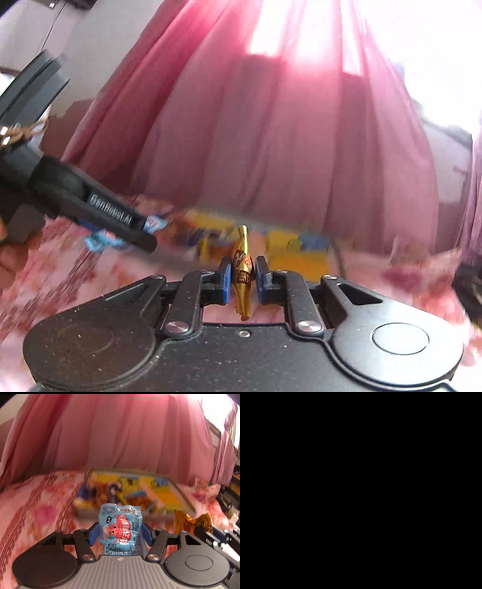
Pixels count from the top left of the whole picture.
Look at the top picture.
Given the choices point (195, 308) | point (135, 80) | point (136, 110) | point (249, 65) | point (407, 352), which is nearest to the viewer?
point (407, 352)

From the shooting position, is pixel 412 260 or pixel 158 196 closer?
pixel 412 260

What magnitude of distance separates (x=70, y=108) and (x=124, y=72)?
734 mm

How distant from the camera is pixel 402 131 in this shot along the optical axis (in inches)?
15.58

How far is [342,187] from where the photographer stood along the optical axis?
59.2cm

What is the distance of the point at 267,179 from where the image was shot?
0.63 m

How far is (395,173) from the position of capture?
418mm

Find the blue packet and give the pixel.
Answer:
[155, 225]

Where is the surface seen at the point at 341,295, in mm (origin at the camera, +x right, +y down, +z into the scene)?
(36, 32, 72)

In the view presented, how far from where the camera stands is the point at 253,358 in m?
0.04

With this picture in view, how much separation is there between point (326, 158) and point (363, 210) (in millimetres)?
185

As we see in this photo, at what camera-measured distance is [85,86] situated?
789 millimetres

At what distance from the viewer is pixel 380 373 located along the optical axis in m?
0.03

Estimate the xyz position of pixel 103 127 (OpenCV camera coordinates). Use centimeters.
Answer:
(-37.8, -21.7, 49.4)

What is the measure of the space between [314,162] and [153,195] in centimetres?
47.2

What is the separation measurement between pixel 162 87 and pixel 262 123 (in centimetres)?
31.8

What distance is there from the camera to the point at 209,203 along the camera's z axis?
0.69 meters

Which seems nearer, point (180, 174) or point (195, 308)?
point (195, 308)

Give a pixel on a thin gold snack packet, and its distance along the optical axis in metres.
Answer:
(243, 271), 0.121 metres
